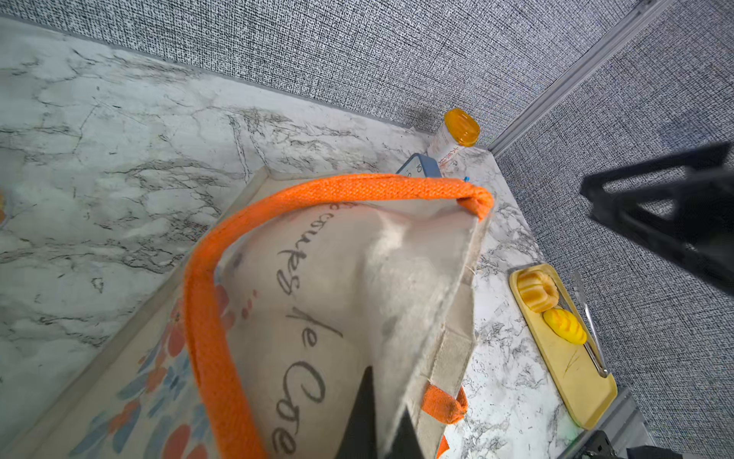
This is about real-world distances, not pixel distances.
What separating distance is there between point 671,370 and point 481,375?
0.50 m

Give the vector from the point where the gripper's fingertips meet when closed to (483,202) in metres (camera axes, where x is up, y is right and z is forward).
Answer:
(0.064, 0.049, 0.022)

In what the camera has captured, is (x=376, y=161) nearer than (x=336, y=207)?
No

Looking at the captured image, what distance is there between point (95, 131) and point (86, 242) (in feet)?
0.46

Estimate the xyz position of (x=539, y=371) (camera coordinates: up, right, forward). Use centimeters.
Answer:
(-25.4, 32.4, 50.7)

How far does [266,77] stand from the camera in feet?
1.62

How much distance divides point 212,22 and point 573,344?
91.9 cm

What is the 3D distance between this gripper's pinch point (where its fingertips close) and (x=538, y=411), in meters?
0.53

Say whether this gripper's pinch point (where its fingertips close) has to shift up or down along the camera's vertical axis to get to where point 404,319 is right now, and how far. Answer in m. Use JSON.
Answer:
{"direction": "up", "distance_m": 0.025}

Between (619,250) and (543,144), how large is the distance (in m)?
0.33

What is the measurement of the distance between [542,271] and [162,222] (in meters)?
0.70

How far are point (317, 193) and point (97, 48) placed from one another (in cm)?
48.8

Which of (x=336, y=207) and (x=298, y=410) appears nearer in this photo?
(x=298, y=410)

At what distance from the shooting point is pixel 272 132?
44.2cm

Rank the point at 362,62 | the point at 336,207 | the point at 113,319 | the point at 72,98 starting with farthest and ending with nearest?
1. the point at 362,62
2. the point at 72,98
3. the point at 113,319
4. the point at 336,207

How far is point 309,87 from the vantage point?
533 mm

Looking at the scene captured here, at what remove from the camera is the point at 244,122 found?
16.67 inches

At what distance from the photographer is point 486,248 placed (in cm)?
59.8

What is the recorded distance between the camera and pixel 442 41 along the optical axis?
541 millimetres

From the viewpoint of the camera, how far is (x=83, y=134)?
304 mm

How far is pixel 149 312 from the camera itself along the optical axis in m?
0.26

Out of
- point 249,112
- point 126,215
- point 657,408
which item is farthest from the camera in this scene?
point 657,408

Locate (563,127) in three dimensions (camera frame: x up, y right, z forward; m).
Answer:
(0.284, 0.536, 0.730)

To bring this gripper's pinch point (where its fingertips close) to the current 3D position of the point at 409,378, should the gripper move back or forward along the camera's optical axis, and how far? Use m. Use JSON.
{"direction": "back", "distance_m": 0.023}

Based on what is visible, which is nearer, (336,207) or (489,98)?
(336,207)

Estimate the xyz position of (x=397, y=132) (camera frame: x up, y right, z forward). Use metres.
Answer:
(0.233, 0.055, 0.629)

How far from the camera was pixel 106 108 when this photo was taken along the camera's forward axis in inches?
12.99
